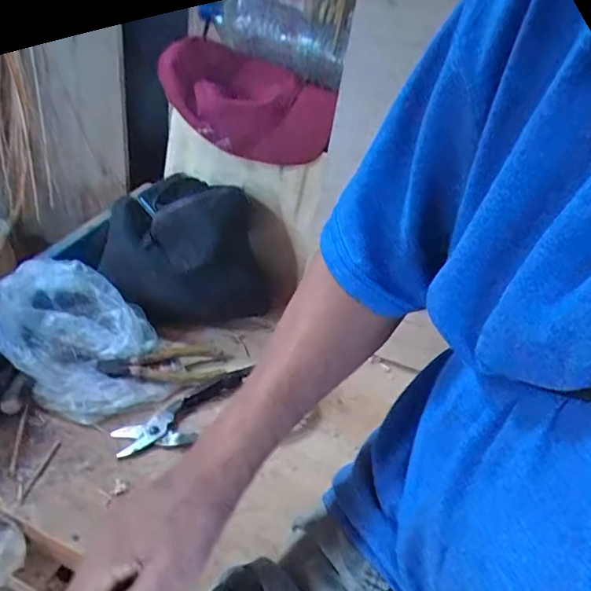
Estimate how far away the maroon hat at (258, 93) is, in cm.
76.1
